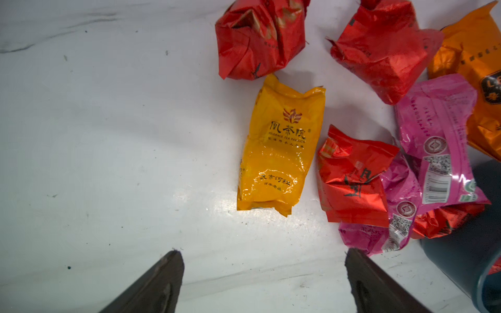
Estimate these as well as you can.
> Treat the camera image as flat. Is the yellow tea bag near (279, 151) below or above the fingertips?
above
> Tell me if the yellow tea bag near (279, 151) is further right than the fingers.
yes
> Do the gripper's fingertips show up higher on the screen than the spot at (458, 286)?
yes
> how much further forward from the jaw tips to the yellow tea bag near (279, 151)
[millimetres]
62
